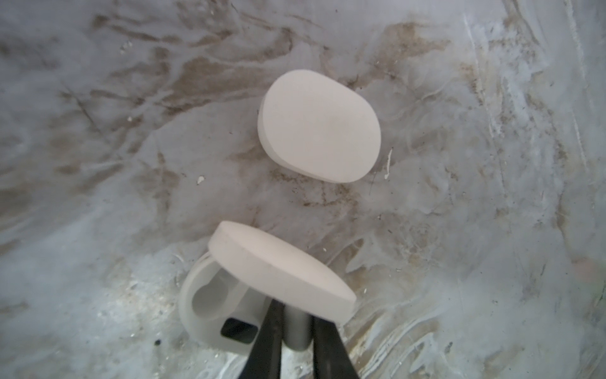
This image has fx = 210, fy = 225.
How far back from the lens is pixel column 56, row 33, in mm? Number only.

82

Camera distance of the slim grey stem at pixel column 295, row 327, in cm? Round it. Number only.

7

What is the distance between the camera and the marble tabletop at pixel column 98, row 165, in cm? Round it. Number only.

9

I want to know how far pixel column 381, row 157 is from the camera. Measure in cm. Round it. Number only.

13

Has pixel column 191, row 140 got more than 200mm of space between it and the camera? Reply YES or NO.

NO

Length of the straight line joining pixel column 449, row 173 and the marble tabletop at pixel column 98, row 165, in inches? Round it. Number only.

8

